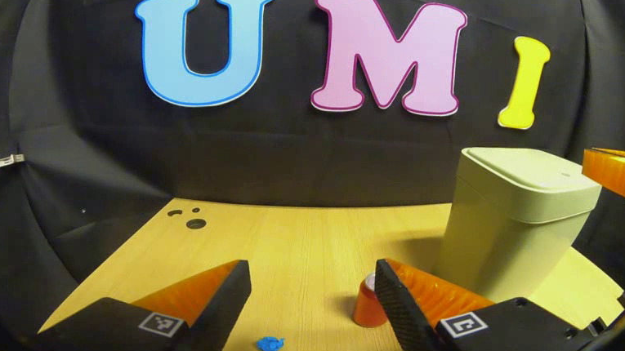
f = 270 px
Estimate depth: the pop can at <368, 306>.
The camera is 322 mm from the pop can at <368, 306>.
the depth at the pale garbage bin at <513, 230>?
232 mm or so.
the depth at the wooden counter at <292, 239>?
It's 576 mm away.
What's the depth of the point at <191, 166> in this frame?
612 mm, roughly.
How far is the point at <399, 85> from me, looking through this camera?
Its depth is about 513 mm.
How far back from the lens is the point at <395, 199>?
Roughly 659 mm.
